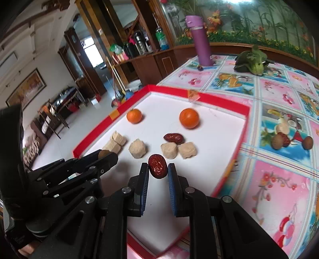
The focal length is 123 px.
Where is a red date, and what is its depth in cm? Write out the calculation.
Pixel: (174, 138)
Edges: (164, 135), (184, 141)
Span in the image = √((184 − 164)² + (141 − 135)²) = 21 px
Physical span ≈ 3.2 cm
Depth = focal length × physical span / span in the image = 123 × 3.2 / 21 = 18.7 cm
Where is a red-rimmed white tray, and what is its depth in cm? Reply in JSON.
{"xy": [246, 111], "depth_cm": 17.0}
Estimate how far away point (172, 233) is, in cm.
10.6
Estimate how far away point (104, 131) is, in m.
0.27
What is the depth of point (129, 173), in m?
0.18
